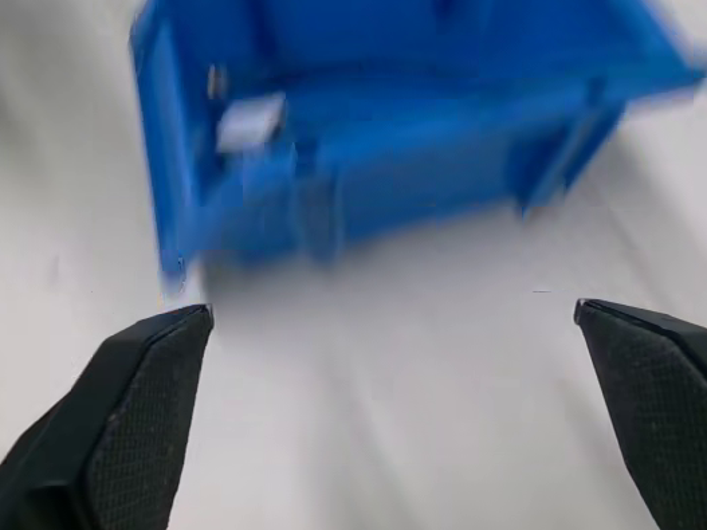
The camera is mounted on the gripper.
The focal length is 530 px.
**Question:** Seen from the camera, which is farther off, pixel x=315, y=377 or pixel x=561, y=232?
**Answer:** Pixel x=561, y=232.

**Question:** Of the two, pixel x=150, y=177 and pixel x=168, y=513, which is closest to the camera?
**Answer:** Pixel x=168, y=513.

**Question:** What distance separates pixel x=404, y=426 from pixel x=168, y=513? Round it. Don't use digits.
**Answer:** Four inches.

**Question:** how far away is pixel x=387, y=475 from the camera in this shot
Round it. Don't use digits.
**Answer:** Six inches.

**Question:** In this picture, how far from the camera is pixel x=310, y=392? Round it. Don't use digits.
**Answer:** Seven inches.

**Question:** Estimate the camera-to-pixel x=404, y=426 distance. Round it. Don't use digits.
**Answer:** Seven inches.

